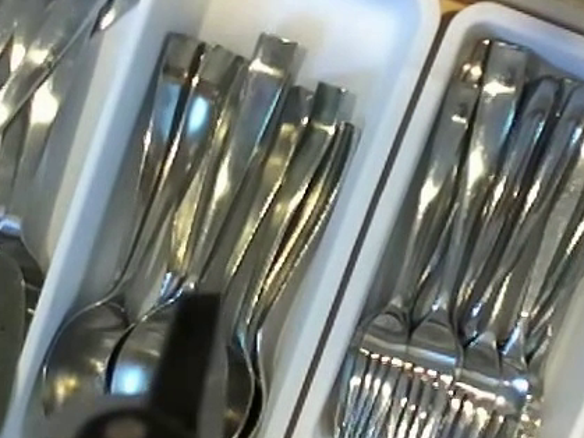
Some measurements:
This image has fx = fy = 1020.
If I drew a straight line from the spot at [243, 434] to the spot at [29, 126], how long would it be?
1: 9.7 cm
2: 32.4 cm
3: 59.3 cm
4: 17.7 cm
4
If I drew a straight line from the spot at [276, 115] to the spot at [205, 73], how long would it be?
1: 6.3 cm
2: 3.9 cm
2
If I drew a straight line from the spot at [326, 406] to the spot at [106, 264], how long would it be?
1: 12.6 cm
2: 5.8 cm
1
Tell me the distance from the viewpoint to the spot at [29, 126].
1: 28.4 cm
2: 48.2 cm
2
